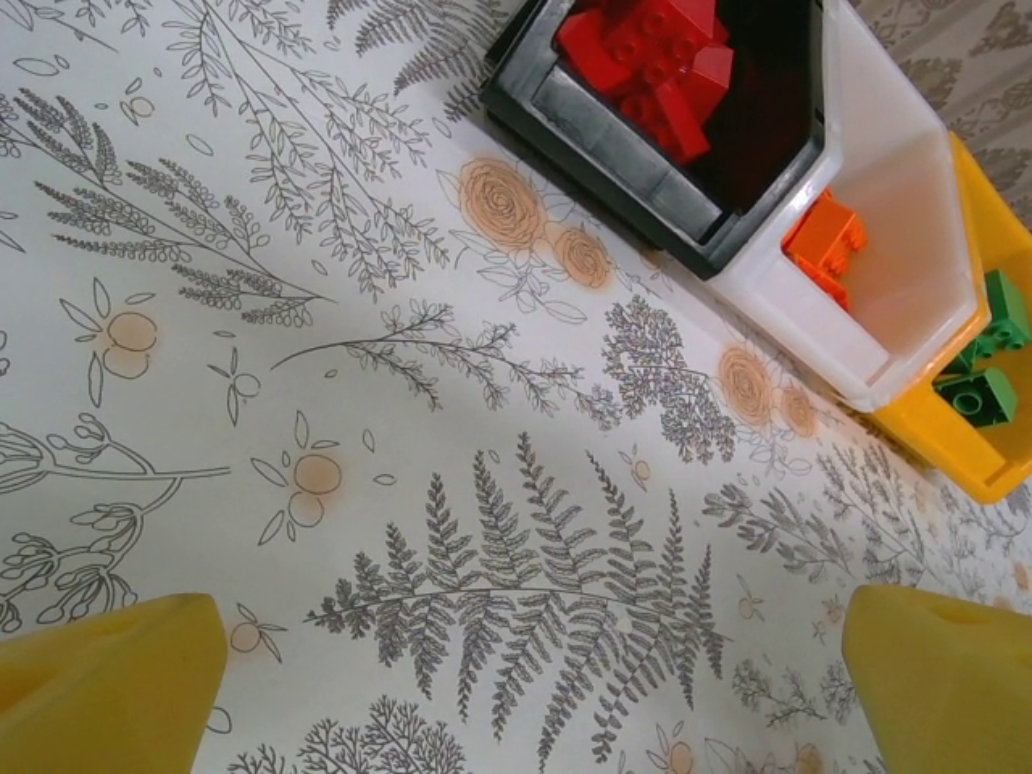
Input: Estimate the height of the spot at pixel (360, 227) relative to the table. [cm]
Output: 0.0 cm.
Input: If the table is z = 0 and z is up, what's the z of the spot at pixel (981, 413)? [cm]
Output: 4.7 cm.
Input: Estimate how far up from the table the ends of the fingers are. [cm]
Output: 8.8 cm.
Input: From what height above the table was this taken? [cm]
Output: 17.0 cm.
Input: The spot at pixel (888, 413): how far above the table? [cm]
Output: 3.2 cm.
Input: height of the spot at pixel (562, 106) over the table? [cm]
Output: 3.7 cm.
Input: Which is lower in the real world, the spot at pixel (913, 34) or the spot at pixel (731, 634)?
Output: The spot at pixel (731, 634).
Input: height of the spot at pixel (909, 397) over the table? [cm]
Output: 4.2 cm.
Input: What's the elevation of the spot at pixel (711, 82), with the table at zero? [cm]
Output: 4.6 cm.
